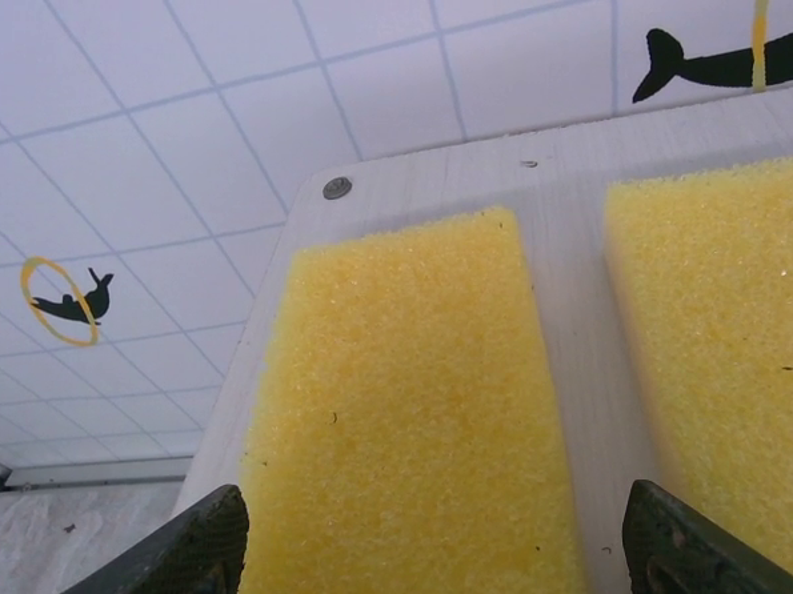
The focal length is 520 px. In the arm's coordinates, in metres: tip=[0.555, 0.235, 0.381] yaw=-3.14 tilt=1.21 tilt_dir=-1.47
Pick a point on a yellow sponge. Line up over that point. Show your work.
Yellow sponge: pixel (407, 440)
Spot straight below the gripper: (445, 525)
Offset right in the image ≈ -0.008 m
Offset up in the image ≈ 0.019 m
Image right, in the arm's axes = (cos(yaw), sin(yaw)) = (cos(-3.14), sin(-3.14)) = (-1.000, -0.002)
Image up, in the arm's axes = (-sin(yaw), cos(yaw)) = (0.002, -1.000)
Move = offset right · image right + offset up · image up = -0.008 · (-1.000, -0.002) + 0.019 · (0.002, -1.000) = (0.008, -0.019) m
Goal = tip + move = (0.555, 0.235) + (0.008, -0.019) = (0.563, 0.216) m
Length of the move = √(0.008² + (-0.019)²) = 0.021 m
Lined up before the move (within 0.02 m)? 0.021 ≥ 0.02, so no
